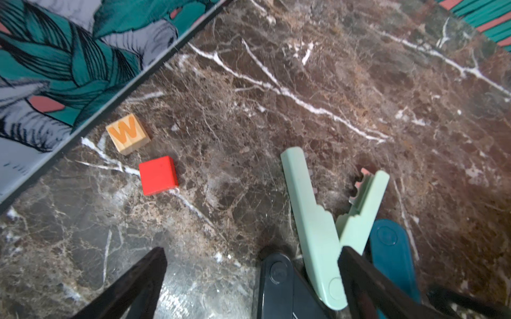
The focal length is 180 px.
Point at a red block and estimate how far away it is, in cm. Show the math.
Position in the image: (158, 176)
Endpoints: (154, 159), (162, 191)
Size in pixels = sqrt((162 - 154)^2 + (191 - 159)^2) = 33 px
Physical size: about 3.2 cm
Distance from the camera = focal length * physical size / size in pixels = 180 * 3.2 / 33 = 17.5 cm
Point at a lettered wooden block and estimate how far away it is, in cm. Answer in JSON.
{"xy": [126, 132], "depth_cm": 18.4}
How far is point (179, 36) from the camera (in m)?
0.288
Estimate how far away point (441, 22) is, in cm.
30.0
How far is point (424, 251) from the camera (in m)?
0.203
